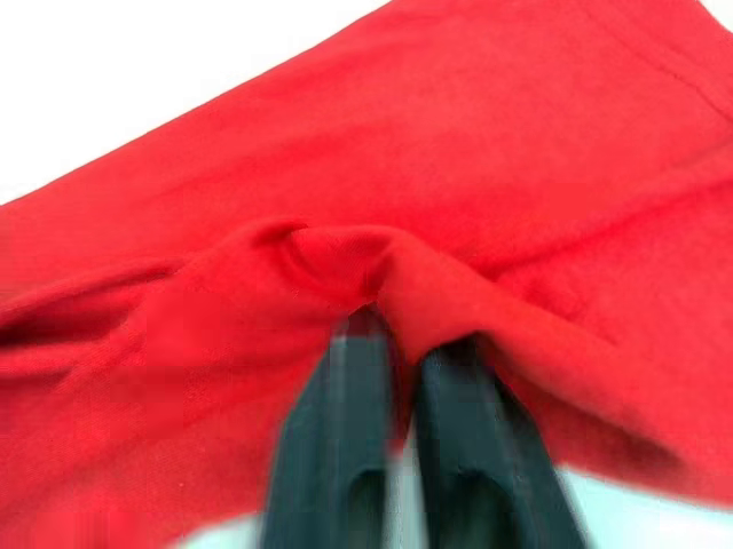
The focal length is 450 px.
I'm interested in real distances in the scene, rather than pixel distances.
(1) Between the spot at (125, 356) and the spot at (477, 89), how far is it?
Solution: about 117 mm
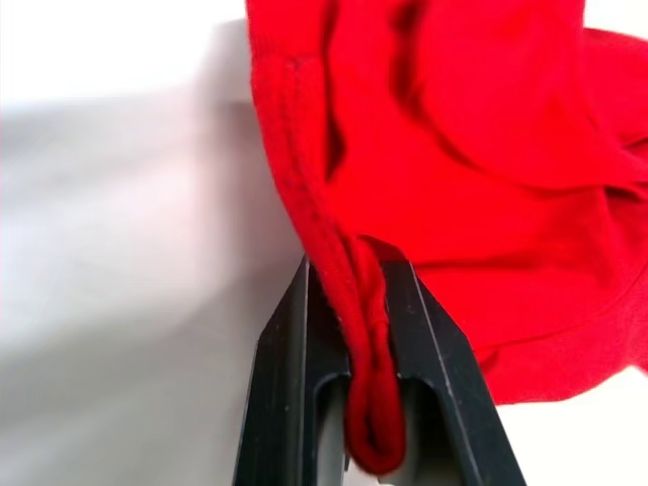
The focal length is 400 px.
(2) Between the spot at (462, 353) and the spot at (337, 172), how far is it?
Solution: about 49 mm
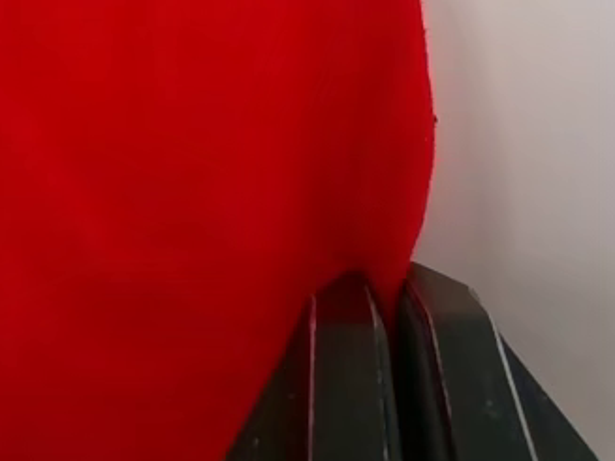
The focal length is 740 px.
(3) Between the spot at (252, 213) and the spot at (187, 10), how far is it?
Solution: about 29 mm
